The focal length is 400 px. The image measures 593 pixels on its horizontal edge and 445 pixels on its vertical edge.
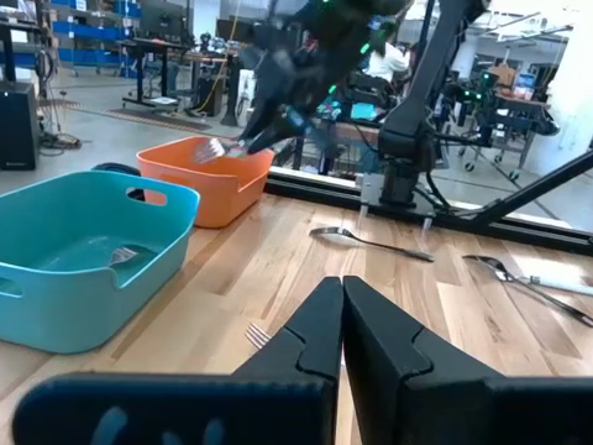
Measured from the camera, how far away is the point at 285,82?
1.459ft

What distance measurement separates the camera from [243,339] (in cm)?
34.4

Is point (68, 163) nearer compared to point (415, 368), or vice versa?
point (415, 368)

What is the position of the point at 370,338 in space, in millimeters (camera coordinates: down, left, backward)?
(22, -14, -74)

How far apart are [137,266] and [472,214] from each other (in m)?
0.53

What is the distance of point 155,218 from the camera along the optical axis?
1.486ft

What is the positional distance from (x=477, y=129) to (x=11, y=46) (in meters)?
3.88

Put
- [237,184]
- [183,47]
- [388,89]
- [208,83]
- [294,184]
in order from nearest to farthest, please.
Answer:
1. [237,184]
2. [294,184]
3. [388,89]
4. [183,47]
5. [208,83]

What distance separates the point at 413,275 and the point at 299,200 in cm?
26.5

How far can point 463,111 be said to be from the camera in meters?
1.83

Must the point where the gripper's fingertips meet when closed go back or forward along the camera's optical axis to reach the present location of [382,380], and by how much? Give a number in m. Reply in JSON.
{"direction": "back", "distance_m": 0.041}

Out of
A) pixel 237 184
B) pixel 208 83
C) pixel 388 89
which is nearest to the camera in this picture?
pixel 237 184

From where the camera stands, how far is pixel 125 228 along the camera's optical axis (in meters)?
0.46

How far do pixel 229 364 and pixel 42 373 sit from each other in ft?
0.42

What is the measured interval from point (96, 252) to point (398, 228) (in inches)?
16.95

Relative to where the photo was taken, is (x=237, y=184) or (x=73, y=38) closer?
(x=237, y=184)

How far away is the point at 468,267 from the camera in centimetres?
53.5

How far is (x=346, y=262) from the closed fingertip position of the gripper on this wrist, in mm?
399

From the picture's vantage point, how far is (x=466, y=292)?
1.546 ft

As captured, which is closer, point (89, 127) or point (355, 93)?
point (355, 93)

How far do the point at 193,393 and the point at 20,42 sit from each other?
16.920 ft

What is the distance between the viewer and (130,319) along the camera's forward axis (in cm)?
34.6

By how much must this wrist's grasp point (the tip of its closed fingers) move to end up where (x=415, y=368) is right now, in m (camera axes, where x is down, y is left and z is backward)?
(0.002, -0.004, 0.050)

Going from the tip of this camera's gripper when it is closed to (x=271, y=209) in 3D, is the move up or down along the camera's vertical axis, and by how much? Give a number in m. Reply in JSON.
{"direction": "up", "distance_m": 0.040}

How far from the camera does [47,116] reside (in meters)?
4.03

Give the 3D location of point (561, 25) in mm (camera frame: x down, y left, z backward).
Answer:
(-2284, -3073, -4514)

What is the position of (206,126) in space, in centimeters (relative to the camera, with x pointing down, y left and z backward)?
(-122.6, 114.3, -517.7)
